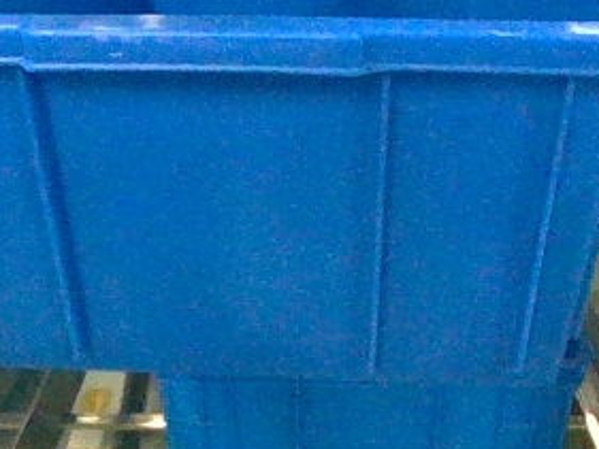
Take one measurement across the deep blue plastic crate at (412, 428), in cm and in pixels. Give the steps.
Physical size: about 40.2 cm
Edge pixels: (170, 443), (568, 419)
Apparent size = sqrt((568 - 170)^2 + (443 - 419)^2) = 399 px
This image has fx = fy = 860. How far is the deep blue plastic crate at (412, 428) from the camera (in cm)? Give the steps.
Distance from the camera = focal length * physical size / apparent size = 860 * 40.2 / 399 = 86.6 cm
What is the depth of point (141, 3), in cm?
75.9
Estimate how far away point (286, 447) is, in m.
0.88
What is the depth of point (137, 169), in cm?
34.1
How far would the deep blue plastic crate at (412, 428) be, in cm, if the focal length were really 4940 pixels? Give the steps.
Distance from the camera = focal length * physical size / apparent size = 4940 * 40.2 / 399 = 497.7 cm
